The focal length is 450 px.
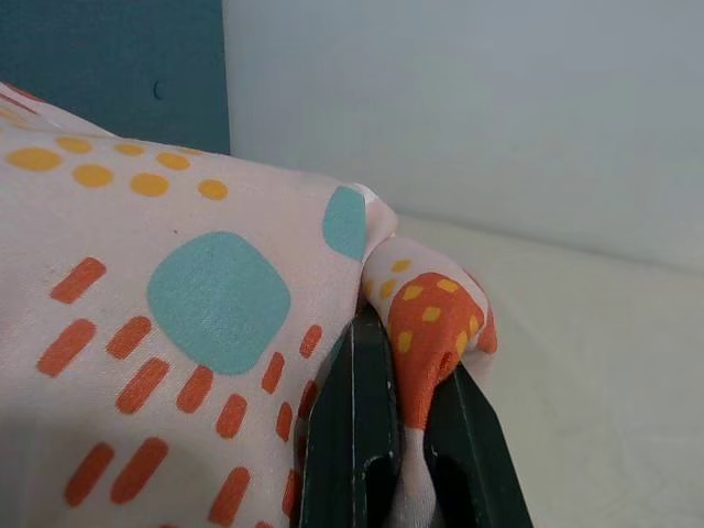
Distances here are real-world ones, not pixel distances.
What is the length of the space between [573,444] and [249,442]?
1.029ft

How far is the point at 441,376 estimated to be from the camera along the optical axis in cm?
7.3

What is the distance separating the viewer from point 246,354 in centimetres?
7.6

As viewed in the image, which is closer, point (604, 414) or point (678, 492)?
point (678, 492)

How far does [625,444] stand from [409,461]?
31.9 cm

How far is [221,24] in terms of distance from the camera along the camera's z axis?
0.726 meters

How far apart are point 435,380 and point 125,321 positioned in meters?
0.049

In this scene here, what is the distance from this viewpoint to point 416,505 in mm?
63

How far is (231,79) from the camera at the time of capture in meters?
0.789

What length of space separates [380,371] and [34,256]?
0.055 meters

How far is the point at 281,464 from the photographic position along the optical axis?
0.072 metres

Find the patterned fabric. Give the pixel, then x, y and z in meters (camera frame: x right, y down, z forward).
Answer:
(435,330), at (0.014, 0.013, 0.077)

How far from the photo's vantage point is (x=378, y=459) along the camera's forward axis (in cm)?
6.3

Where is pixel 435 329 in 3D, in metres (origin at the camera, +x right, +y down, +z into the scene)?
(0.014, 0.012, 0.077)

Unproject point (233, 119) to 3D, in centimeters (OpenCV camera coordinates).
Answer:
(-22.3, -25.6, 82.3)

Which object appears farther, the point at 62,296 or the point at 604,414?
the point at 604,414

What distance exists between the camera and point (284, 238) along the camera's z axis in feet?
0.308
